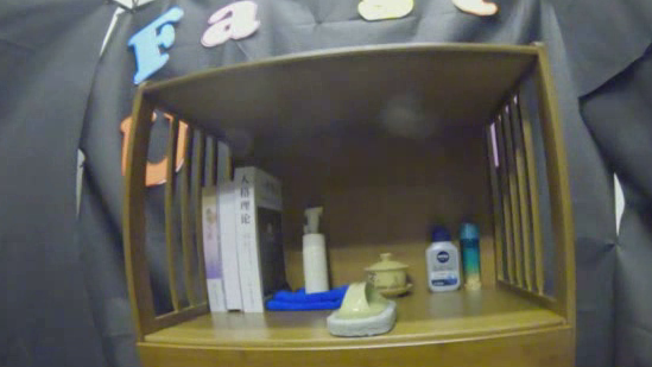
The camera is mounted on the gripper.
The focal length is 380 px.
Operator: What's the distance from my viewpoint to the surface at <111, 242>?
Options: 47 in | 22 in
Robot: 47 in
Operator: Tell me how far it is between the surface at <502, 56> and the surface at <562, 170>.
Options: 8 in | 3 in | 4 in
Robot: 8 in
Operator: At what distance from the camera does the surface at <364, 251> appear?
Options: 16 in | 30 in
Robot: 30 in
Operator: how far apart the surface at <111, 242> and the surface at <495, 109>
Options: 23 in | 50 in
Robot: 50 in
Operator: The surface at <405, 8> and the surface at <220, 227>: which of them is farther from the lens?
Options: the surface at <220, 227> | the surface at <405, 8>
Robot: the surface at <405, 8>
Operator: which one is more distant the surface at <502, 56> or the surface at <495, 109>
Options: the surface at <502, 56> | the surface at <495, 109>
Robot: the surface at <495, 109>
